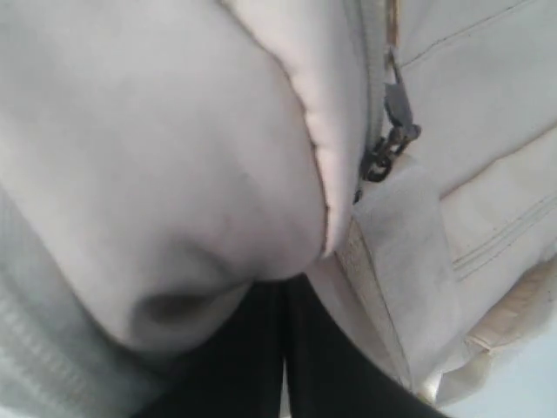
Checking: how far is point (448, 82) from my camera right now, in cm? A rough figure will do. Digits only.
18

Tell me the distance between the camera and point (298, 275). (in cm) A rough figure will do. Digits only.
11

Tell me how far into the scene point (473, 406) sits, measured from the camera. (in cm) A rough figure will do. Digits only.
28

Depth comparison between point (325, 392) and point (267, 309): which is farther?
point (267, 309)

In three-dimensional space, how far apart are point (267, 309) and point (325, 392), in cm? A rough figure will do. Digits only.
3

how far away is point (346, 360) from the camera in this shot
(in cm) A rough figure will do. Digits only.
8

Along the viewing direction, how far away is point (482, 335), in cm? A rough figure will do. Digits only.
25

